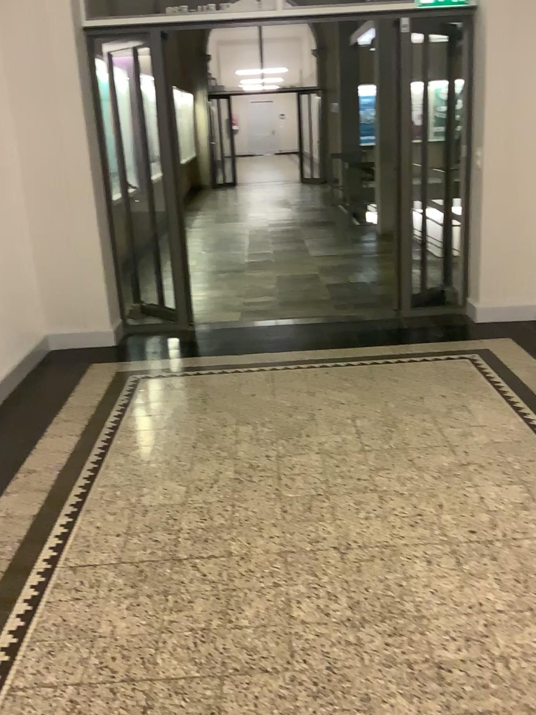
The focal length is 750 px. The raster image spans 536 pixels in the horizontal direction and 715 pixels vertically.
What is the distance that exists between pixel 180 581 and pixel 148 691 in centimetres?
51

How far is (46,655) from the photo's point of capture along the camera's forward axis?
2.27 meters

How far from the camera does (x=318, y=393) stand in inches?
167

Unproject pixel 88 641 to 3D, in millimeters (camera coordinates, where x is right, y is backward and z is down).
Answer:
(-545, -2315, 859)

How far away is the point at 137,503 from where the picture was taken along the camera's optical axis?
313 cm

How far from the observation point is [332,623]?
2321 millimetres

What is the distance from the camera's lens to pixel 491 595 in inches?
94.5

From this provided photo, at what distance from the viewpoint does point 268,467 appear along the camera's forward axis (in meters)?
3.38

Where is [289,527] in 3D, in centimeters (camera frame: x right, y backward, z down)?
(8, -287, 65)

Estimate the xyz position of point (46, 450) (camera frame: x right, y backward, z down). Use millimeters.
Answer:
(-1076, -3676, 447)

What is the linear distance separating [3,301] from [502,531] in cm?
322

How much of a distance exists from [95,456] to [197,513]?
2.58 ft

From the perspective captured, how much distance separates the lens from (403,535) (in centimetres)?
278

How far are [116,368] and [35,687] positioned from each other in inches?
112

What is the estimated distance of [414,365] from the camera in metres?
4.60

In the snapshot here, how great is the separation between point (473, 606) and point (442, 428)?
1.39 meters

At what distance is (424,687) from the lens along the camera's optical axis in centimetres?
204
